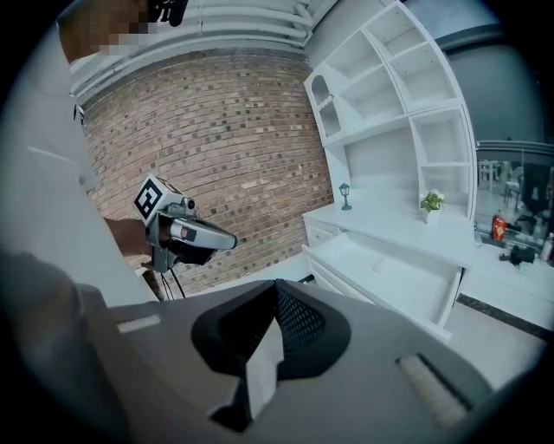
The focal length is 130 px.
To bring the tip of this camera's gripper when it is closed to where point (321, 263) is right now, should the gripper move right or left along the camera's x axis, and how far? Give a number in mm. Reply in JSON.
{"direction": "right", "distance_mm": 182}

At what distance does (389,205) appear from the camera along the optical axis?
715 mm

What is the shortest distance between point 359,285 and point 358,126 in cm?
103.9

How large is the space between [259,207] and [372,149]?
41.59 inches

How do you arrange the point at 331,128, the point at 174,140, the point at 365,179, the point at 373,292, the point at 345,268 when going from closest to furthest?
the point at 373,292 → the point at 345,268 → the point at 174,140 → the point at 331,128 → the point at 365,179

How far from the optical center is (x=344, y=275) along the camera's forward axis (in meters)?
0.367

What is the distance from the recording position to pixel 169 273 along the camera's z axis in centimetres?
84.0

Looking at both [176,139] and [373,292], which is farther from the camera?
[176,139]

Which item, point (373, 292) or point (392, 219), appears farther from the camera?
point (392, 219)

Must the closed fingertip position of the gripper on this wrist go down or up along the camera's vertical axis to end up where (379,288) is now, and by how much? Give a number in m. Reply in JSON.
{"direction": "down", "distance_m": 0.203}

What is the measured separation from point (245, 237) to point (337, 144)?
109.2 centimetres

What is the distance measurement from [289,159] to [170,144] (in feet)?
3.110

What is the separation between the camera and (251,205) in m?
1.010

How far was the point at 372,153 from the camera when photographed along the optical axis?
881 mm

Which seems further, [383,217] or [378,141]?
[378,141]

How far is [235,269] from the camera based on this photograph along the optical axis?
104.1cm

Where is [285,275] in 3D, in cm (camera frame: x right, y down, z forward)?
(7.5, 55.3, 118.8)

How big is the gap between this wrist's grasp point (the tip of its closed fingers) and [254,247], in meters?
1.002

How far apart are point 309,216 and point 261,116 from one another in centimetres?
89.8

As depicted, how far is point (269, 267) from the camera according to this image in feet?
3.777

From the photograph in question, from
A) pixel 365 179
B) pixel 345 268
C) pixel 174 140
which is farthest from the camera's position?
pixel 365 179

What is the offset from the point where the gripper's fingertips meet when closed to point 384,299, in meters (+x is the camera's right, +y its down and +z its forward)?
(0.267, 0.146, 0.126)

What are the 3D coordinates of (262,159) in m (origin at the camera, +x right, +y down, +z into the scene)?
(-0.116, -0.460, 0.982)

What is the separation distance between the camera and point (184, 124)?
2.395 feet

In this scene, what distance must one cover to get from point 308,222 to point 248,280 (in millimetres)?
730

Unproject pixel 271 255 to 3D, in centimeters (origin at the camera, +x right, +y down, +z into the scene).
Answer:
(-5.3, 33.8, 113.6)

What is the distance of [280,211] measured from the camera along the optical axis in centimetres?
110.1
